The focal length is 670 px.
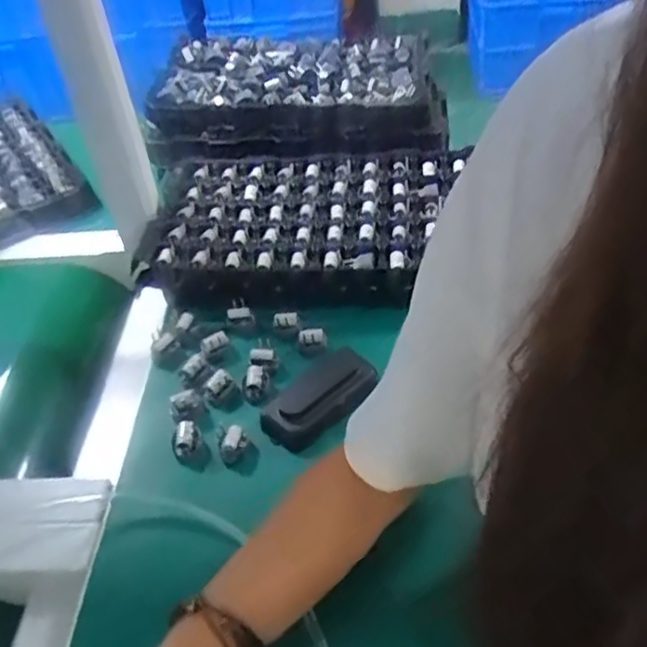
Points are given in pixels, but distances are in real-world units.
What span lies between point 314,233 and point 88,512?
33.1 centimetres

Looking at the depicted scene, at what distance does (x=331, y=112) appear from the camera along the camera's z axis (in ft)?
2.521

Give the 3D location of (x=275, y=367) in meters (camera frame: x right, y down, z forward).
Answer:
(-0.043, 0.040, 0.606)

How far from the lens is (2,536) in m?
0.509

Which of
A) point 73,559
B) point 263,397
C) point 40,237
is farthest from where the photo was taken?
point 40,237

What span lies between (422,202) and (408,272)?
9.5cm

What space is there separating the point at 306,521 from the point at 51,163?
643mm

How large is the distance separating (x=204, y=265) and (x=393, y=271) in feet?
0.602

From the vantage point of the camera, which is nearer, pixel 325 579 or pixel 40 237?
pixel 325 579

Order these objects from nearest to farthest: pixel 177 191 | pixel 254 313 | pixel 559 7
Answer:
pixel 254 313
pixel 177 191
pixel 559 7

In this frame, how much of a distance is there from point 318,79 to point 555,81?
0.595 meters

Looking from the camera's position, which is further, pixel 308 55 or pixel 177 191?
pixel 308 55

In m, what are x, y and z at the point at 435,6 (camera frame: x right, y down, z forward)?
(0.401, -1.132, 2.399)

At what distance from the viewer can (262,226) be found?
0.686 m

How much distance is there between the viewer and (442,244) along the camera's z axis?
0.322 meters

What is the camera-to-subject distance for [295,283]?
2.157ft

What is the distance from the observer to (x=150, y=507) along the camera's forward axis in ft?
1.687

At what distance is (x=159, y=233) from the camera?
26.90 inches

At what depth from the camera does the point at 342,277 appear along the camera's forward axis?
64.6 cm

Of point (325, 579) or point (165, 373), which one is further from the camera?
point (165, 373)

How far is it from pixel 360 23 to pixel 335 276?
2026 mm

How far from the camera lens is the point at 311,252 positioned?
656 mm

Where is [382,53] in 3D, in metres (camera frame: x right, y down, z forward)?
(0.075, -0.342, 0.850)
